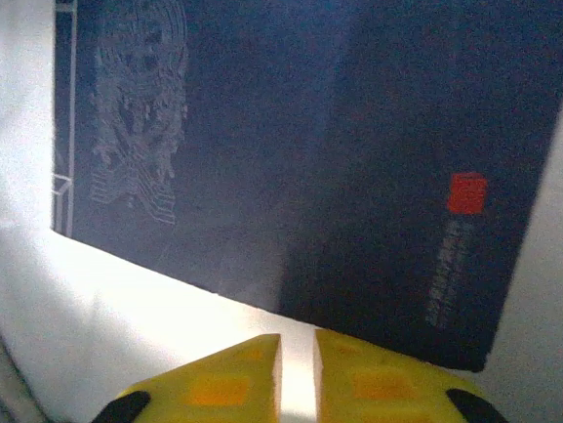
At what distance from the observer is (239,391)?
0.070m

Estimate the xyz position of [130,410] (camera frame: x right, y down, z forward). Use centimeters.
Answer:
(-2.4, 3.1, 6.1)

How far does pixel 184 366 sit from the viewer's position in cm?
7.5

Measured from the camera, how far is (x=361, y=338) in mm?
95

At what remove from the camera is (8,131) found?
0.149 m

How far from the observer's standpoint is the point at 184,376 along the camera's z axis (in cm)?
7.1

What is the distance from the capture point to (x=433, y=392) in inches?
2.46

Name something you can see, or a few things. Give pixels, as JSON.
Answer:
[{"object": "dark book", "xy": [303, 139]}]

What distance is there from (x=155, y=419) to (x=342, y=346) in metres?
0.040

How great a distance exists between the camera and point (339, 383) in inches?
2.62

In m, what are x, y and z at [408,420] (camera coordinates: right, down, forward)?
(0.020, 0.033, 0.059)

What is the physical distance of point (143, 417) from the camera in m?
0.059
